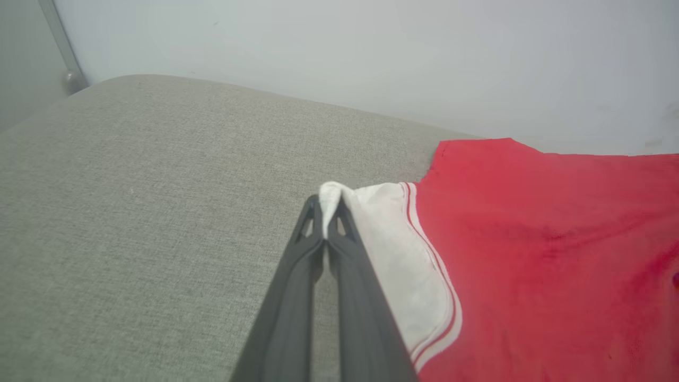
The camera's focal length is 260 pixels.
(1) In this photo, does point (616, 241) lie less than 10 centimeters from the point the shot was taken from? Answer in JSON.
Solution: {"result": false}
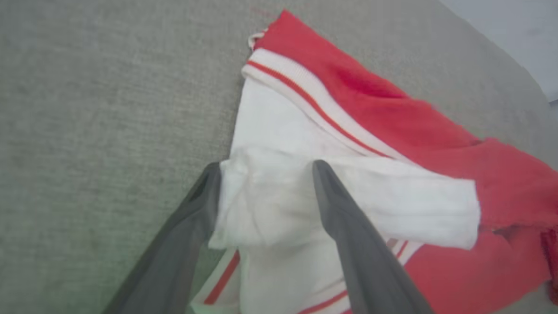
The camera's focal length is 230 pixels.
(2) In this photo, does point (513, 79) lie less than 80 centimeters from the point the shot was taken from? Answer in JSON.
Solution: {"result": true}
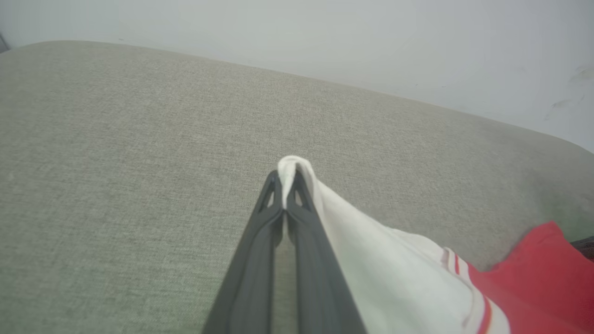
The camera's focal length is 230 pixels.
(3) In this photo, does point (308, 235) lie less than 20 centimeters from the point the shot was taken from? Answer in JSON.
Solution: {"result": true}
